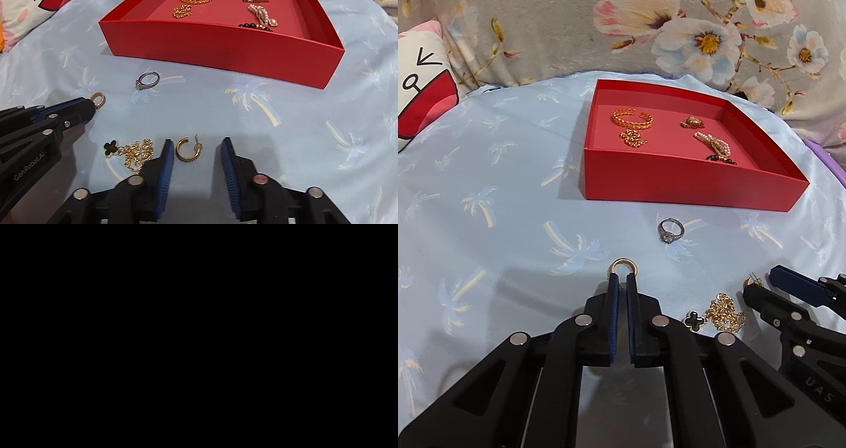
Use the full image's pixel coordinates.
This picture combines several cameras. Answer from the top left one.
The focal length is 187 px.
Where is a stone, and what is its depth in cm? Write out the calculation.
Pixel: (146, 80)
Edges: (135, 82), (160, 77)
Apparent span = sqrt((160 - 135)**2 + (82 - 77)**2) = 25 px
Real span ~ 2.5 cm
Distance = focal length * real span / apparent span = 187 * 2.5 / 25 = 18.7 cm
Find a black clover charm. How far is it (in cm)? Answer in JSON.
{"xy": [111, 148], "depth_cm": 12.9}
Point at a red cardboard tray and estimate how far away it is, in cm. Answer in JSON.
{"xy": [221, 47], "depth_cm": 15.4}
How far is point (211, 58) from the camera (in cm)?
16.8
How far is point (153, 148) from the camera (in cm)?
13.0
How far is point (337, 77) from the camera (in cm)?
16.0
